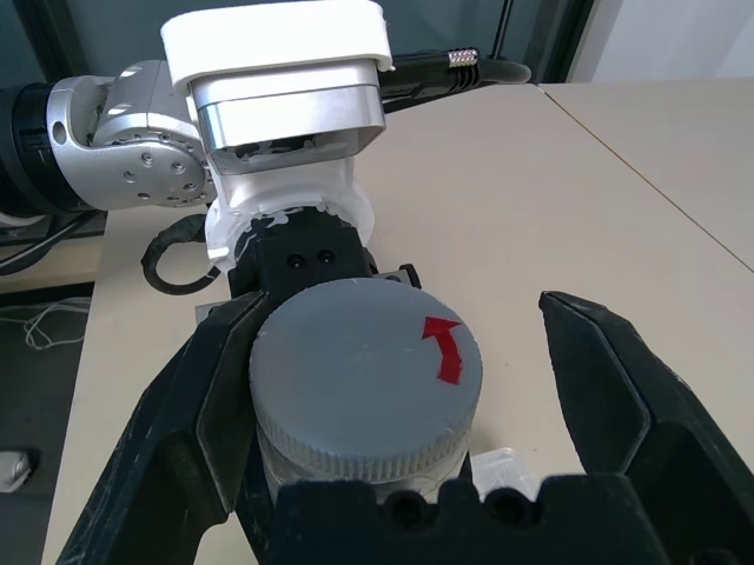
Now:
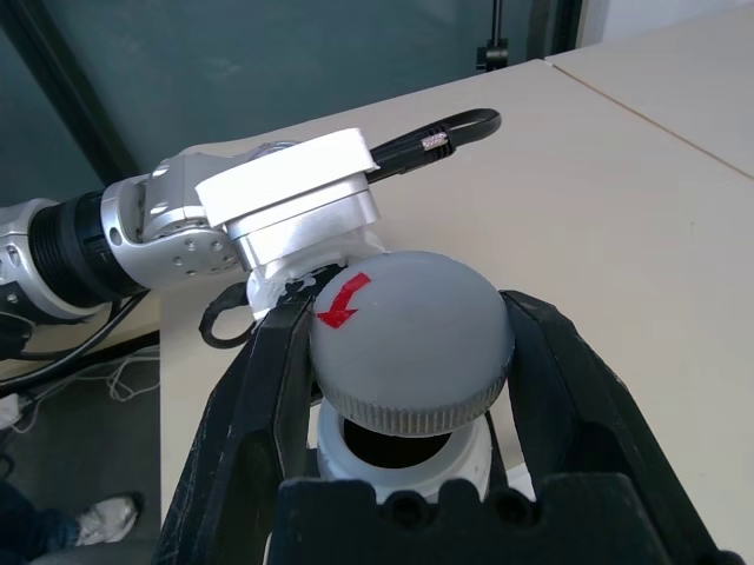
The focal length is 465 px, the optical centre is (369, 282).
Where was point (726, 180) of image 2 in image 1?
[688, 235]
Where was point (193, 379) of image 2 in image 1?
[123, 333]
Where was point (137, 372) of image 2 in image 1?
[60, 322]
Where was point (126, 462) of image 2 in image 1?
[29, 414]
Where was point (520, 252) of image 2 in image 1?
[488, 264]
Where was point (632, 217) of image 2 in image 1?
[599, 251]
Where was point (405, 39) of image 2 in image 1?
[406, 38]
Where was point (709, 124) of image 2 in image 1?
[680, 180]
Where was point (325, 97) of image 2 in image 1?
hidden
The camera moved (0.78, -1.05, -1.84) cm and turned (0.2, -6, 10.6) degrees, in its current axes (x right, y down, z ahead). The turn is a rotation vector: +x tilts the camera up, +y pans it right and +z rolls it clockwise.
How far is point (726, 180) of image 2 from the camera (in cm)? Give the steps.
In image 1: (688, 235)
Lens distortion: small
With the camera's turn undone = (688, 235) rotated by (-0.2, 6, -10.6) degrees = (749, 166)
Parallax in x = 749 - 726 = 23 px
Pixels from centre = 749 - 369 = 380 px
Depth = (focal length * move right - pixels from centre * move ahead) / parallax = (465 * 0.78 - 380 * (-1.84)) / 23 = (362.7 - (-699.2)) / 23 = 1061.9 / 23 = 46.2 cm
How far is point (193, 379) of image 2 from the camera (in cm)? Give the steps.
In image 1: (123, 333)
Lens distortion: small
With the camera's turn undone = (123, 333) rotated by (-0.2, 6, -10.6) degrees = (195, 370)
Parallax in y = 370 - 379 = -9 px, too small to triangulate
Depth by eye ~ 37.5 cm
